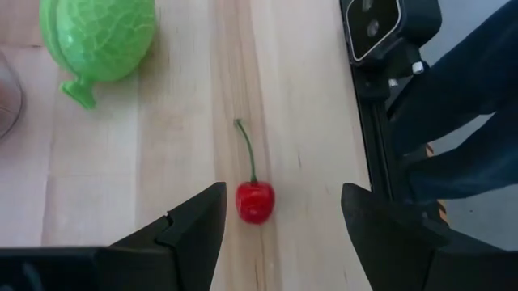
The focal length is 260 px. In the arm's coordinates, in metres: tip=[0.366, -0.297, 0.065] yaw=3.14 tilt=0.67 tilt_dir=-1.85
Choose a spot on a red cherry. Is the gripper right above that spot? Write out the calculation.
Red cherry: pixel (255, 203)
Going straight down, the gripper lands at: (266, 201)
Error right in the image ≈ -0.006 m
Error up in the image ≈ -0.001 m
Image right, in the arm's axes = (cos(yaw), sin(yaw)) = (cos(3.14), sin(3.14)) = (-1.000, 0.002)
Image up, in the arm's axes = (-sin(yaw), cos(yaw)) = (-0.002, -1.000)
Move = error right × image right + error up × image up = -0.006 × (-1.000, 0.002) + (-0.001) × (-0.002, -1.000) = (0.006, 0.001) m
Goal = tip + move = (0.366, -0.297) + (0.006, 0.001) = (0.372, -0.296) m
Length of the move = √(0.006² + 0.001²) = 0.006 m
Lined up (within 0.02 m)? 0.006 < 0.02, so yes
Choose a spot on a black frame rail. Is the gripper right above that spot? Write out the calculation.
Black frame rail: pixel (380, 106)
Going straight down, the gripper lands at: (266, 201)
Error right in the image ≈ 0.080 m
Error up in the image ≈ 0.064 m
Image right, in the arm's axes = (cos(yaw), sin(yaw)) = (cos(3.14), sin(3.14)) = (-1.000, 0.002)
Image up, in the arm's axes = (-sin(yaw), cos(yaw)) = (-0.002, -1.000)
Move = error right × image right + error up × image up = 0.080 × (-1.000, 0.002) + 0.064 × (-0.002, -1.000) = (-0.080, -0.064) m
Goal = tip + move = (0.366, -0.297) + (-0.080, -0.064) = (0.286, -0.361) m
Length of the move = √((-0.080)² + (-0.064)²) = 0.102 m
Lined up (within 0.02 m)? 0.102 ≥ 0.02, so no
